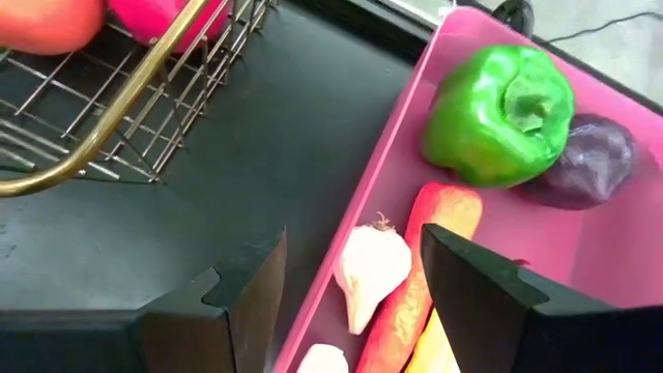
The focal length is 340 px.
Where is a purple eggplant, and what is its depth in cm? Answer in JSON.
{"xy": [576, 185], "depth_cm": 20.1}
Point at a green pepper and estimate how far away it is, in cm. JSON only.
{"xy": [495, 134], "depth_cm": 17.6}
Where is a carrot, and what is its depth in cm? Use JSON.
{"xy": [448, 203], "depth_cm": 19.8}
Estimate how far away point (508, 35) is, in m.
0.197
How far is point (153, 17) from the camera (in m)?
0.177
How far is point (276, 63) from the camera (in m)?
0.241
